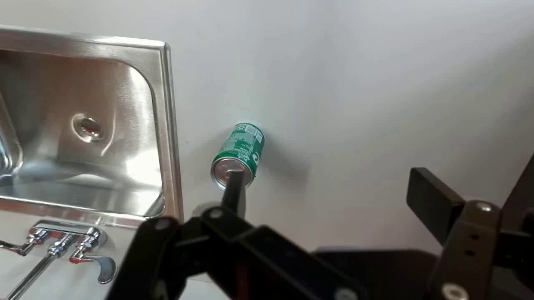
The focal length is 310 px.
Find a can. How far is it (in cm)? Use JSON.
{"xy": [238, 156], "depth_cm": 37.6}
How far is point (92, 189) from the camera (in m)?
0.644
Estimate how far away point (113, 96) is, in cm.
58.4
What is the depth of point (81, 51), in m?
0.437
